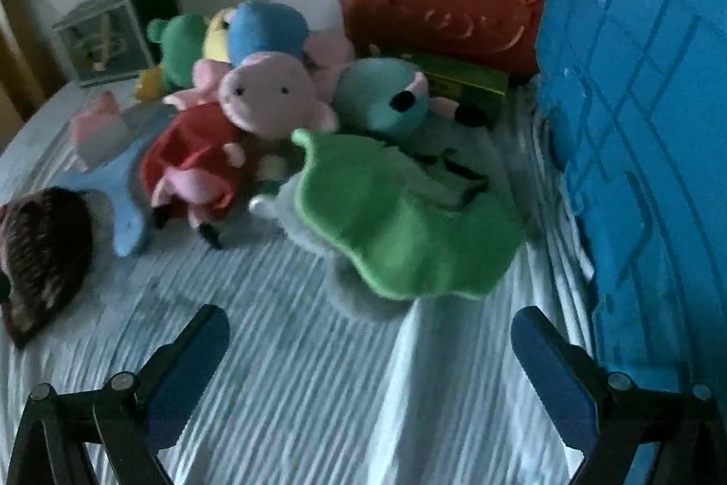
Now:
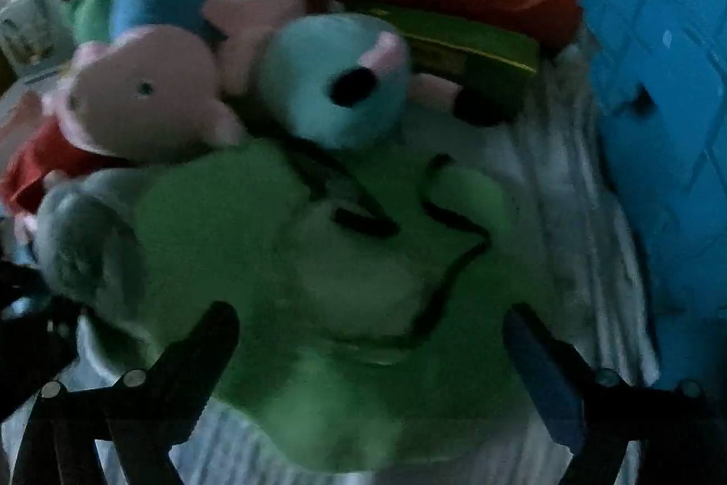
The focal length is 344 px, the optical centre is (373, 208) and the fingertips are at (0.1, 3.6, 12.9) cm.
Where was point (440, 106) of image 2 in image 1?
[447, 115]
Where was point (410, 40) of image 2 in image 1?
[427, 75]
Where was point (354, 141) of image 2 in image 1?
[402, 134]
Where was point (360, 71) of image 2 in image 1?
[406, 93]
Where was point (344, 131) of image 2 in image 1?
[398, 127]
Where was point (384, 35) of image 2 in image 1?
[417, 74]
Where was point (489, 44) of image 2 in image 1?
[476, 78]
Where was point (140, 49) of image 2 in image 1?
[277, 66]
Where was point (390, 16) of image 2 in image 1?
[414, 58]
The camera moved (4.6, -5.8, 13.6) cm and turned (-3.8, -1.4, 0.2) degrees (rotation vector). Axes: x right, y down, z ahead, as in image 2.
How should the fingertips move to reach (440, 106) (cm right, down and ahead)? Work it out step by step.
Match in image 1: (447, 115)
Lens distortion: too large to triangulate
Estimated depth ≈ 21.5 cm
Right of the camera ≈ 4.4 cm
Down from the camera ≈ -6.7 cm
Offset = (right, down, depth) − fingertips = (4.4, -6.7, 21.5) − (0.1, 3.6, 12.9) = (4.3, -10.3, 8.6) cm
Between the fingers? no
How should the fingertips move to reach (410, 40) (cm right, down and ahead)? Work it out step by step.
Match in image 1: (427, 75)
Lens distortion: too large to triangulate
Estimated depth ≈ 23.7 cm
Right of the camera ≈ 2.8 cm
Down from the camera ≈ -12.7 cm
Offset = (right, down, depth) − fingertips = (2.8, -12.7, 23.7) − (0.1, 3.6, 12.9) = (2.7, -16.3, 10.8) cm
Between the fingers? no
